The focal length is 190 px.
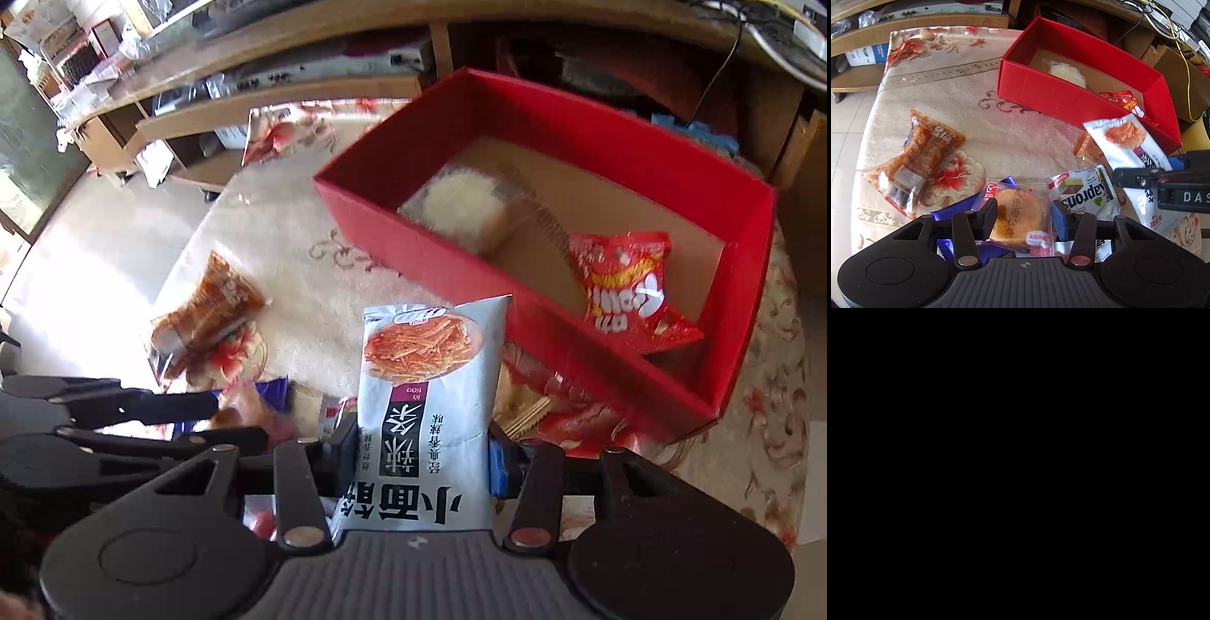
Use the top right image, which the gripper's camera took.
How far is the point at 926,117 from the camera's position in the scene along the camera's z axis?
21.4 centimetres

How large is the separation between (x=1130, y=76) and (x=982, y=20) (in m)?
0.326

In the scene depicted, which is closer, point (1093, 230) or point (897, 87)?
point (1093, 230)

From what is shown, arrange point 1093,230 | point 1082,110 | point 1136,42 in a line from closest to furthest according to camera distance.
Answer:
1. point 1093,230
2. point 1082,110
3. point 1136,42

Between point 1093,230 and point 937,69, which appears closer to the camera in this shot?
point 1093,230

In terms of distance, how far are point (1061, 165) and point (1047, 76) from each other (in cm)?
11.2

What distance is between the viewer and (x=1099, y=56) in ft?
1.076

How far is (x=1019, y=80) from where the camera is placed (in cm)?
23.2

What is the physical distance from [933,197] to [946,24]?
13.58 inches

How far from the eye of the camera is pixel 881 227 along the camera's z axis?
16.1cm

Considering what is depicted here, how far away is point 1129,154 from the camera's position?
0.160m

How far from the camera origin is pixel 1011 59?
9.22 inches

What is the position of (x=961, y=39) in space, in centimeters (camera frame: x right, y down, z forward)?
(-12.3, -23.8, 33.5)

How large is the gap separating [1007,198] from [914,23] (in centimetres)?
41.5

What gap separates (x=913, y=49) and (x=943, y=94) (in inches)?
6.63

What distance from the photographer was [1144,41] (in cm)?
43.4

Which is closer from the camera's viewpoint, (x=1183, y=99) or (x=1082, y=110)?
(x=1082, y=110)

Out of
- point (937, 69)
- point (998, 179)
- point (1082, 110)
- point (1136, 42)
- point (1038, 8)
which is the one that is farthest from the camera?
point (1136, 42)

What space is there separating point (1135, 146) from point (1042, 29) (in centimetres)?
29.1

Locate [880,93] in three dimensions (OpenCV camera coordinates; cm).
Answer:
(-23.0, -10.1, 24.0)

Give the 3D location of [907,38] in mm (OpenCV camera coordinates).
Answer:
(-250, -257, 310)

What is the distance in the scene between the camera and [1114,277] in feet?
0.151

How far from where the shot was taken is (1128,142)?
167 millimetres
